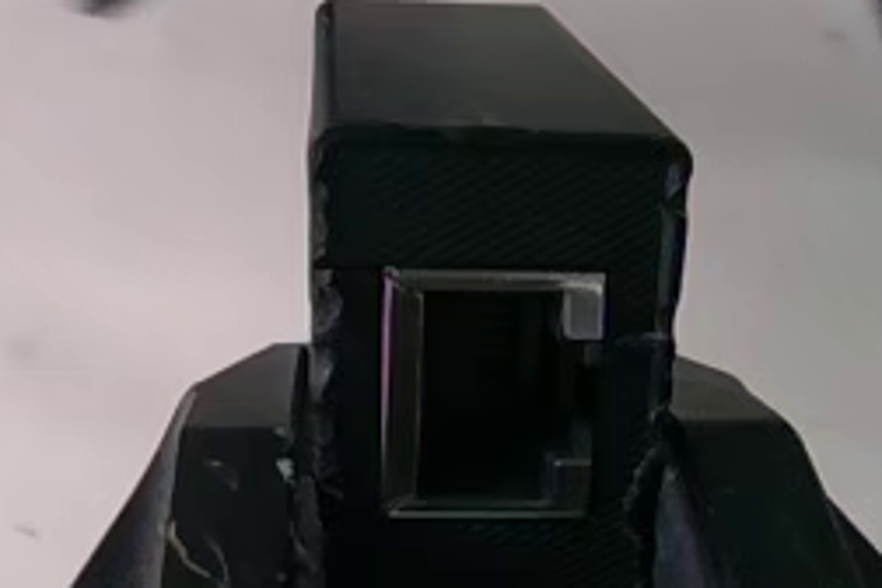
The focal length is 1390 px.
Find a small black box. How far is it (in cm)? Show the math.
Position in the image: (498, 215)
Edges: (320, 509), (624, 509)
Span in pixels = 624 - 320 = 304 px
True span ≈ 1.7 cm
Distance = focal length * true span / span in pixels = 1390 * 1.7 / 304 = 7.8 cm
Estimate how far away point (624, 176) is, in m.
0.074
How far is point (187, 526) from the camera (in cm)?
7.2
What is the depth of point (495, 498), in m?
0.078
